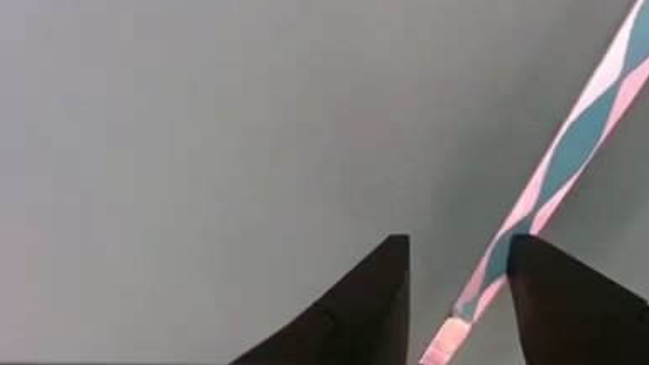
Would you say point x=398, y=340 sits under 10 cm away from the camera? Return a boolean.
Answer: true
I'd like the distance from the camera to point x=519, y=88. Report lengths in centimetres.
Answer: around 11.5 cm
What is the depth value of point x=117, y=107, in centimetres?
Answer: around 15.2 cm
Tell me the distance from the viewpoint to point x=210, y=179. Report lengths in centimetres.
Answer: around 14.7 cm
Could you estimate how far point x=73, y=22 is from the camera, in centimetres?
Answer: around 15.1 cm
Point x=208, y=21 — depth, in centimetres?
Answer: around 13.8 cm
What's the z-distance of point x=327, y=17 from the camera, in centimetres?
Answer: around 12.7 cm
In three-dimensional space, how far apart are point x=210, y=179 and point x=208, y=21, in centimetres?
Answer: around 4.0 cm
